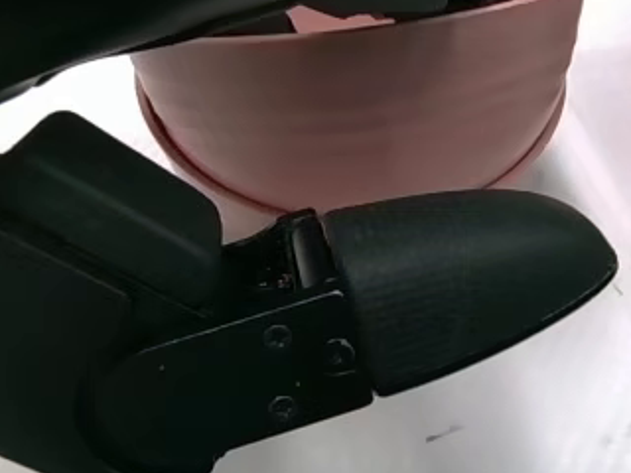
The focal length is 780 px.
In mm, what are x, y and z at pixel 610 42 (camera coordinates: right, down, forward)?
(125, -82, 318)

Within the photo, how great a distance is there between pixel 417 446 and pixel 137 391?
13.1 centimetres

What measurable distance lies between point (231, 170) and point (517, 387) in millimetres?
100

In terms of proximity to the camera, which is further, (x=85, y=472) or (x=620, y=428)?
(x=620, y=428)

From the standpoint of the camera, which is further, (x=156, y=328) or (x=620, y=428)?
(x=620, y=428)

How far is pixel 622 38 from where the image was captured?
320 millimetres

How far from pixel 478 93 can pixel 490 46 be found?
0.011 metres

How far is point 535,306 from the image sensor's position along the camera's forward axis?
0.095 meters

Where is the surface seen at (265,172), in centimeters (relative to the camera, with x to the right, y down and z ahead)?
(-1.1, -1.5, 18.0)

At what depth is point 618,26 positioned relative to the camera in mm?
325

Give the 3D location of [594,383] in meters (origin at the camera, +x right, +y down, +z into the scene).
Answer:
(0.077, 0.041, 0.215)

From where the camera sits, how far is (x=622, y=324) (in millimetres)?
227

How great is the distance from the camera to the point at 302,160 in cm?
17.5

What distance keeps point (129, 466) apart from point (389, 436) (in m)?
0.122

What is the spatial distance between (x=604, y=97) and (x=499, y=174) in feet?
0.414

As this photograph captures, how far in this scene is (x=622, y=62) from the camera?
1.015 feet

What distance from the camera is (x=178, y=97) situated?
0.172 m

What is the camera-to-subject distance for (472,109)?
170 millimetres

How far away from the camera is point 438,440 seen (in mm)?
208

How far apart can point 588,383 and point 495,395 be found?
0.026 meters

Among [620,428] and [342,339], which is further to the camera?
[620,428]
